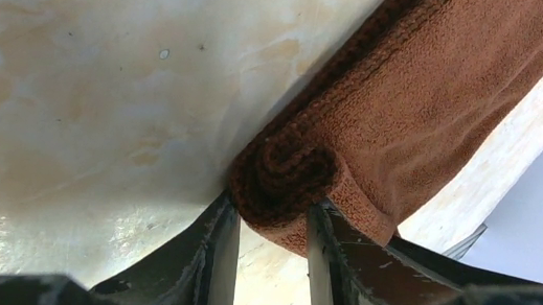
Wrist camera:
How far is the brown towel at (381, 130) displaced sideways from the gripper fingers?
Answer: right: 4.1cm
How far should I advance the hand so its fingertips are level with the brown towel?
Answer: approximately 2.9cm
